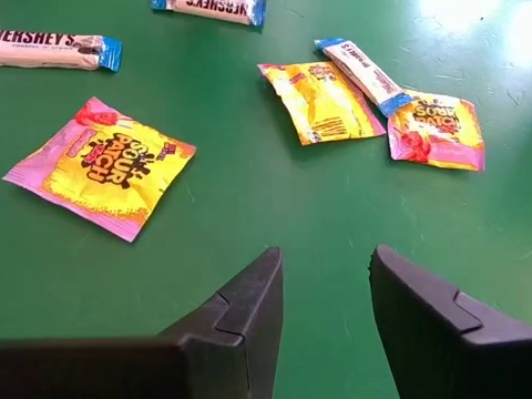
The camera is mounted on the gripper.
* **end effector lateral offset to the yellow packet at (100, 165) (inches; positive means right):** -5.1
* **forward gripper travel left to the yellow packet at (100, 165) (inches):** 4.4
